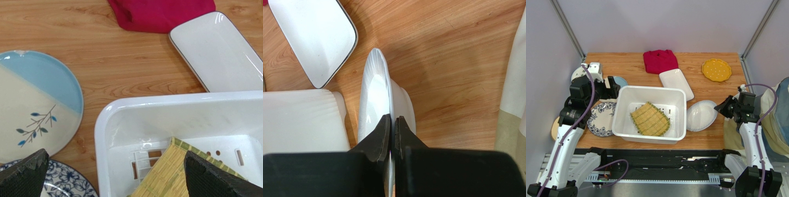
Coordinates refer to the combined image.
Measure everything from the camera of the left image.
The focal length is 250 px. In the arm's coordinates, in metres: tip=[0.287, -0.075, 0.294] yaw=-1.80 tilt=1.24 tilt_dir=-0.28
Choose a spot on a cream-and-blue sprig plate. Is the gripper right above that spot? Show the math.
Cream-and-blue sprig plate: pixel (15, 107)
Going straight down, the gripper lands at: (97, 183)
Offset right in the picture ≈ -0.134 m
Offset up in the picture ≈ 0.143 m
Picture right, in the arm's axes = (cos(yaw), sin(yaw)) = (cos(-1.80), sin(-1.80)) = (-0.227, -0.974)
Picture up, in the arm's axes = (-sin(yaw), cos(yaw)) = (0.974, -0.227)
Move = offset right × picture right + offset up × picture up = -0.134 × (-0.227, -0.974) + 0.143 × (0.974, -0.227) = (0.170, 0.098) m
Goal = tip + move = (0.287, -0.075) + (0.170, 0.098) = (0.457, 0.023) m
Length of the move = √(0.170² + 0.098²) = 0.196 m
Lined up (within 0.02 m)? 0.196 ≥ 0.02, so no
